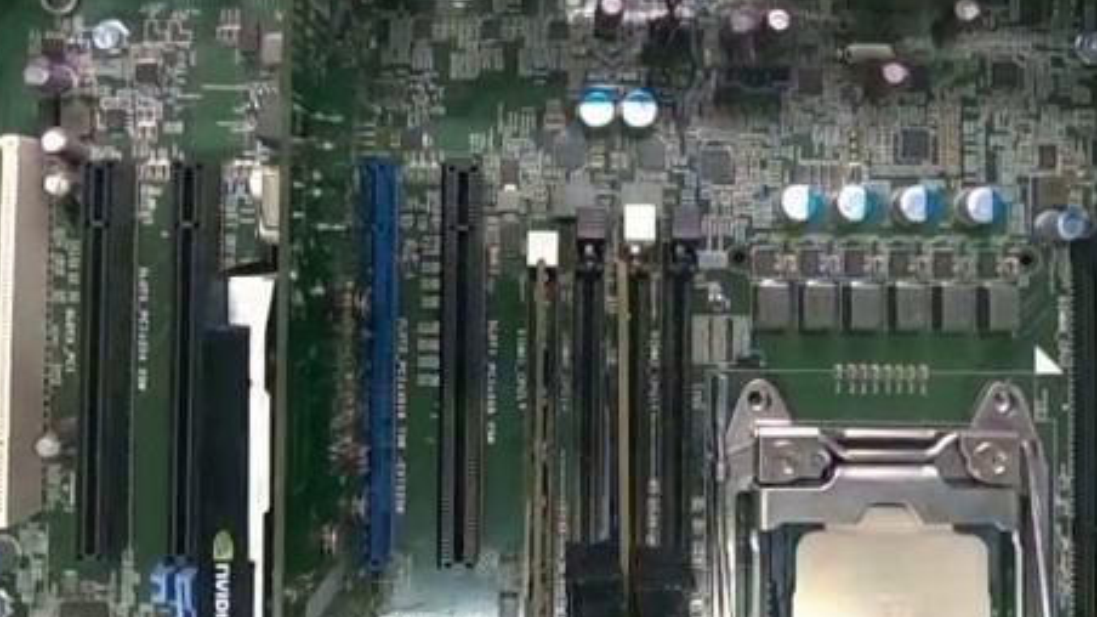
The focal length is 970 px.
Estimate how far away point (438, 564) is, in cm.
21.2
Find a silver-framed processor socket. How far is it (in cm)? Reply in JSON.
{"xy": [884, 569], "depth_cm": 21.1}
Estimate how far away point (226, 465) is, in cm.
15.2
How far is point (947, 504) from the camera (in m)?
0.212
